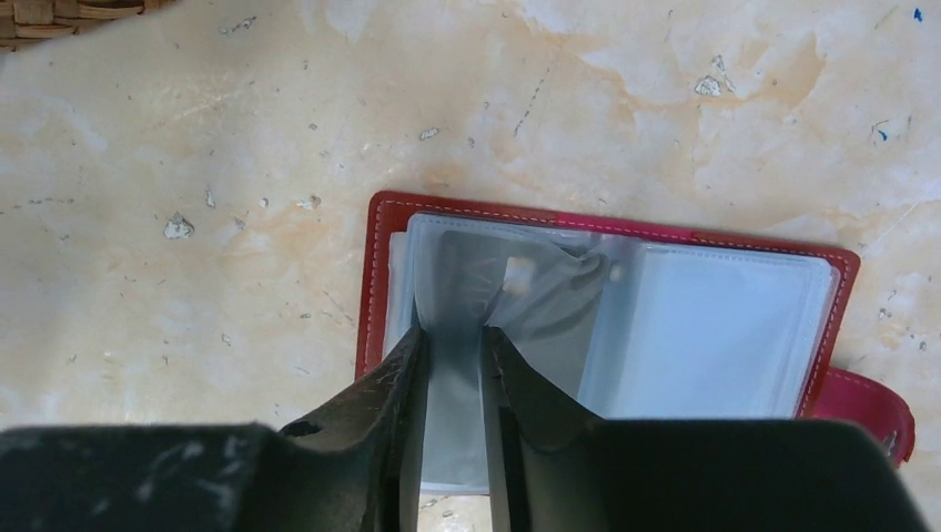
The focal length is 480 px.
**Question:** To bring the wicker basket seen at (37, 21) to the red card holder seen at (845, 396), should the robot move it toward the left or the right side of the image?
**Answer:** right

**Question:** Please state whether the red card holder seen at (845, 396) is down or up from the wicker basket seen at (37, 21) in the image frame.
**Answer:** down

